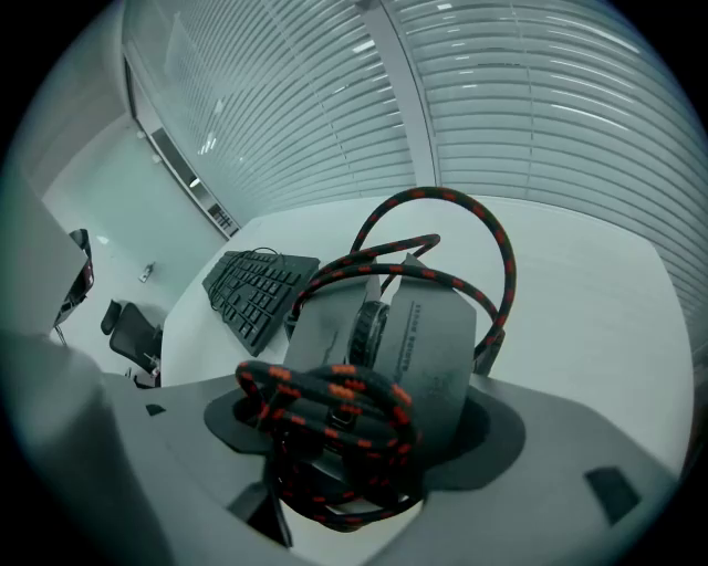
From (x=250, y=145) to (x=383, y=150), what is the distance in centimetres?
46.7

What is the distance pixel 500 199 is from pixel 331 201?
1.427ft

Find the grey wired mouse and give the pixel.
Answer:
(427, 331)

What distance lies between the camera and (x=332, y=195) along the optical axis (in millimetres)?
459

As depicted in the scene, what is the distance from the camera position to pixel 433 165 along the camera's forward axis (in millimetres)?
260

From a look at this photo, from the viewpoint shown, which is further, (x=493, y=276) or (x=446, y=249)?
(x=446, y=249)

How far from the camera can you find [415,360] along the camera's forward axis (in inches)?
2.91

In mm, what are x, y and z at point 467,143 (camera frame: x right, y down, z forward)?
(187, -233, 199)

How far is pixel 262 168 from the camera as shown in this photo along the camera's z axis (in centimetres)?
48.7

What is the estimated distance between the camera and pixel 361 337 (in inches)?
3.74

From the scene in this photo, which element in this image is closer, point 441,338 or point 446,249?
point 441,338

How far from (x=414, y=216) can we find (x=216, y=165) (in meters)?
0.955

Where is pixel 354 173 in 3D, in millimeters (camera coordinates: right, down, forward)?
(-2, -270, 369)

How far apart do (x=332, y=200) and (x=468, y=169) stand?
371 millimetres

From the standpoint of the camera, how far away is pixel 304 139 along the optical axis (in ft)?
1.120

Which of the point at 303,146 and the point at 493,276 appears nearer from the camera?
the point at 493,276

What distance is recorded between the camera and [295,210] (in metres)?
0.529

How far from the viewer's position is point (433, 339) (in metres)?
0.078
